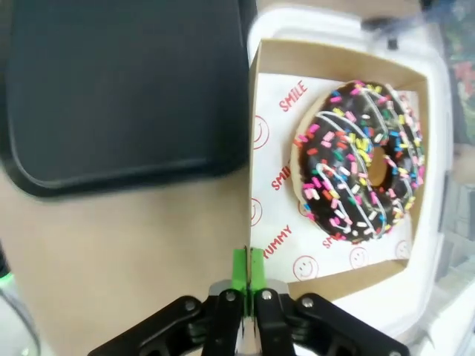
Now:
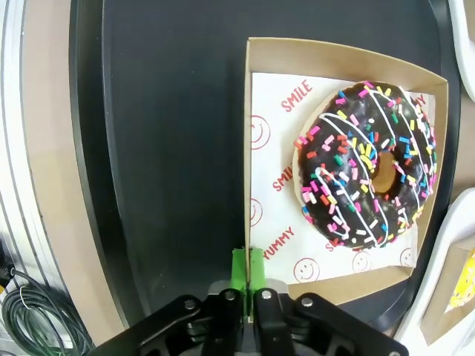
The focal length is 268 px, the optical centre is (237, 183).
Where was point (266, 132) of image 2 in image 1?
moved
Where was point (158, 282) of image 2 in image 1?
[20, 96]
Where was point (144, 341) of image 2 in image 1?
on the gripper
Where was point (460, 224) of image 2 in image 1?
hidden
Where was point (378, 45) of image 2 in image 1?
out of view
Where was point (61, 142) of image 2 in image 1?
out of view
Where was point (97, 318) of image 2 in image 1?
out of view
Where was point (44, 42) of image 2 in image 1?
out of view
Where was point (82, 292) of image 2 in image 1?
out of view
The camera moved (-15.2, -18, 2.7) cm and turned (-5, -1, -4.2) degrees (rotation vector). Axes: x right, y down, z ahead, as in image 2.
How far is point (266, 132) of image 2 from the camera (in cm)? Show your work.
In image 1: it moved, so can't triangulate
Estimated depth ≈ 14.2 cm
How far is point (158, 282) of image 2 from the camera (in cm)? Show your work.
In image 1: (20, 96)
Lens distortion: too large to triangulate
Estimated depth ≈ 15.8 cm
